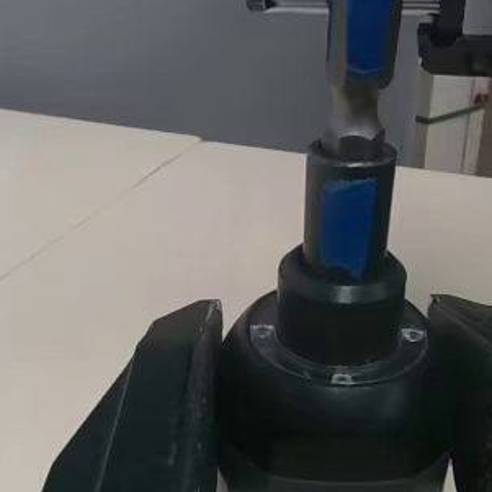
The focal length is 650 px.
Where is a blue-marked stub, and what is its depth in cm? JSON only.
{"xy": [347, 208], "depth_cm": 7.4}
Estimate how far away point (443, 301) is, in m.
0.089
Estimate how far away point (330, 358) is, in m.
0.079
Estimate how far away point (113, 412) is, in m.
0.068
